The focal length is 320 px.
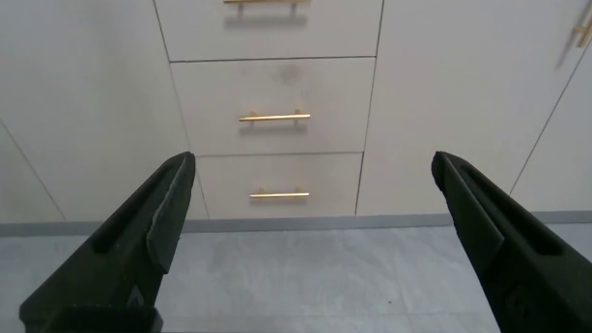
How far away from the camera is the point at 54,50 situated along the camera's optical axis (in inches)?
23.16

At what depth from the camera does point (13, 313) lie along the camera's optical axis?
774 millimetres

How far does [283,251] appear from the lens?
2.892 ft

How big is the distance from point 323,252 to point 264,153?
338 millimetres

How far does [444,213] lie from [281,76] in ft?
2.06

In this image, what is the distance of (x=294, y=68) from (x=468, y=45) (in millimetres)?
336

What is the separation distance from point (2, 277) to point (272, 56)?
0.95m

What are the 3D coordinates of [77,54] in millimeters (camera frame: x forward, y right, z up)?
(594, -414, 213)

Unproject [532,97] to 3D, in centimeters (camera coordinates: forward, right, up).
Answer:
(67.8, 50.6, 14.7)

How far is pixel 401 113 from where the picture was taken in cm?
68.3

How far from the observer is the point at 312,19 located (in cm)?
56.7

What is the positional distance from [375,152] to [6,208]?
98.3 cm

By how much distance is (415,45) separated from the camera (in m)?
0.60

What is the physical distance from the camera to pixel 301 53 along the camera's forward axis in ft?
1.97

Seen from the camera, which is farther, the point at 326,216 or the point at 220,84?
the point at 326,216

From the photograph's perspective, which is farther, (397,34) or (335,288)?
(335,288)

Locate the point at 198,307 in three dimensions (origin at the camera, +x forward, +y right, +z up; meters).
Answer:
(0.762, -0.236, -0.343)

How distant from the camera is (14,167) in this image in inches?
29.73

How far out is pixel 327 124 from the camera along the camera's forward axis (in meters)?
0.69

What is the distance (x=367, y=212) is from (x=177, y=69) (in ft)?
1.90
